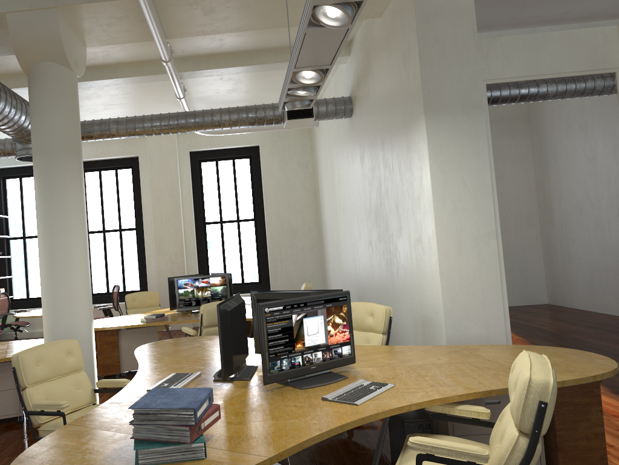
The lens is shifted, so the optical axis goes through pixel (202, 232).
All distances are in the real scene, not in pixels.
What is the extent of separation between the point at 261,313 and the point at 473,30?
359 centimetres

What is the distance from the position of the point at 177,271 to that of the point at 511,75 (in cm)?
799

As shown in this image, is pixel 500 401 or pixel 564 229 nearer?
pixel 500 401

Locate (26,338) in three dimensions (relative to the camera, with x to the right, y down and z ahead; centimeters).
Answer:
(-399, 239, 1215)

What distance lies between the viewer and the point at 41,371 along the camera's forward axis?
13.2 feet

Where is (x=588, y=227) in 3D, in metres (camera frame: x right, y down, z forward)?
(7.17, -0.08, 9.95)

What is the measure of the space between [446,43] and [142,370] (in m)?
4.02

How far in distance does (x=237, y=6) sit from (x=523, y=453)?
472 cm

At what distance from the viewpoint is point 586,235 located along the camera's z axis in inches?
394

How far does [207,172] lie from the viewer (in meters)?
19.6

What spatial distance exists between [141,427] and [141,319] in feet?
16.9

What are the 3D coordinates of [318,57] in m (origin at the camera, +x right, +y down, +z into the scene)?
(0.78, -1.18, 3.62)

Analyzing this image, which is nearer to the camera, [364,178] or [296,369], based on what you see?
[296,369]

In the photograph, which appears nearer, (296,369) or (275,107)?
(296,369)

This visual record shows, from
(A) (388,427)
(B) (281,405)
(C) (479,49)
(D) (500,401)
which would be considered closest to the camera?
(B) (281,405)

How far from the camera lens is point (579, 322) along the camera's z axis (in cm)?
900

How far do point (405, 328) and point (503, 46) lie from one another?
3.04 m

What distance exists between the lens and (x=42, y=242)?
5.51 m

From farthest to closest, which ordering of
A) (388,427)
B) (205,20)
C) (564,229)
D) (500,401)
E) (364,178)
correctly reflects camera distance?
(564,229), (364,178), (205,20), (388,427), (500,401)

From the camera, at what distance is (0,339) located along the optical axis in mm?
12189

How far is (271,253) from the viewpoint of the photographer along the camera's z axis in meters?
11.9

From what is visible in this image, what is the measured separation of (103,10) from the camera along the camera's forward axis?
17.7 feet

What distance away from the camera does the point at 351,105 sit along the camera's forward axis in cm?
779
